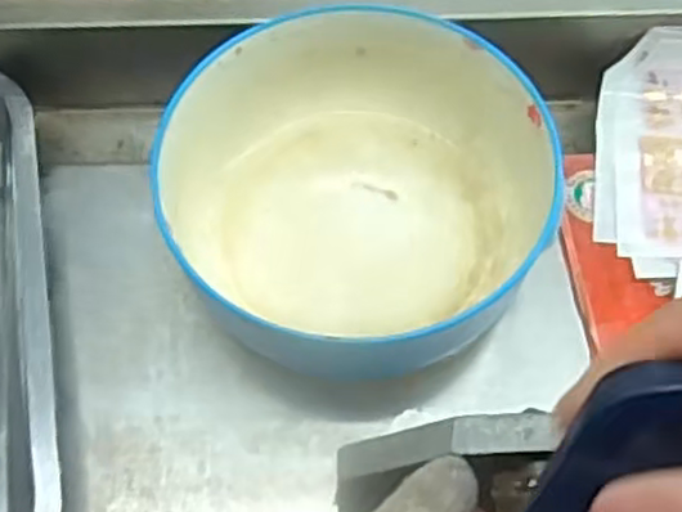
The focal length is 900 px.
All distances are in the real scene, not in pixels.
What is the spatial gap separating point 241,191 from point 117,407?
0.11m

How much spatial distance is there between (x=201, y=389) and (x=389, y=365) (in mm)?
82

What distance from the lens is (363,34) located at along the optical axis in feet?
1.33

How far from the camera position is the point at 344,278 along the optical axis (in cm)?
39.5

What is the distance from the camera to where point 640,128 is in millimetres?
426

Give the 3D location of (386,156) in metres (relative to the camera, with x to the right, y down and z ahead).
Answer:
(0.021, -0.047, 0.424)

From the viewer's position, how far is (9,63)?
1.413 ft

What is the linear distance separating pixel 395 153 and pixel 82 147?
0.536ft

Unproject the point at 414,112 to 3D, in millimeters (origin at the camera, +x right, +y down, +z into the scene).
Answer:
(35, -67, 423)

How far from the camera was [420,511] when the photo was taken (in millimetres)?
209

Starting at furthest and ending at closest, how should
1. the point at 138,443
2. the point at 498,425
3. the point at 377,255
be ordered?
the point at 377,255, the point at 138,443, the point at 498,425

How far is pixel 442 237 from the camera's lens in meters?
0.40

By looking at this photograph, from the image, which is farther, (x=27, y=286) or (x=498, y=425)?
(x=27, y=286)

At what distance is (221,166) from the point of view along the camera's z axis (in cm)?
41.1

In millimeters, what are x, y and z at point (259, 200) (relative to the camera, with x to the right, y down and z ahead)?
(-37, -25, 409)

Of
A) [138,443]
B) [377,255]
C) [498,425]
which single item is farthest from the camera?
[377,255]

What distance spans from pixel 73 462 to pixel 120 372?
1.59 inches

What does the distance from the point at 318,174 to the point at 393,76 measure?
5.7 centimetres

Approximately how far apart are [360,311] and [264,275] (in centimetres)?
4.6

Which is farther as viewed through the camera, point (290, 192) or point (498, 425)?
point (290, 192)

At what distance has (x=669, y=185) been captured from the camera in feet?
1.34

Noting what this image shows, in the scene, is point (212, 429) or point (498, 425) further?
point (212, 429)

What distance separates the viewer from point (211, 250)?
1.302ft
